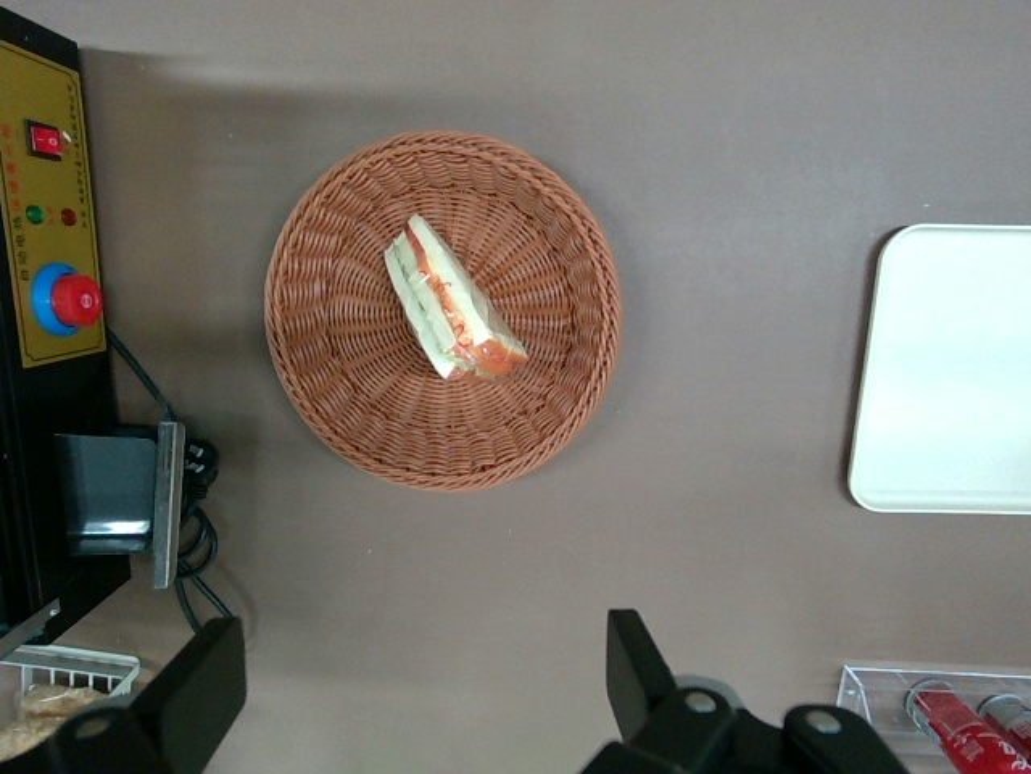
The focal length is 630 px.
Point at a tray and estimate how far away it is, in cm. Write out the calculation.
Pixel: (951, 371)
Opposite edges: (938, 224), (938, 513)
Size in pixels = 513 - 224 = 289 px
Real size ≈ 27.1 cm
Distance from the camera = focal length · real size / size in pixels = 630 · 27.1 / 289 = 59.1 cm
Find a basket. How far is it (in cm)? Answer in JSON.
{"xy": [363, 355], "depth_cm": 56.2}
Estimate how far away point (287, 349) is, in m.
0.526
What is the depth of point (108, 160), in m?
0.542
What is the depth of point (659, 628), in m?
0.636
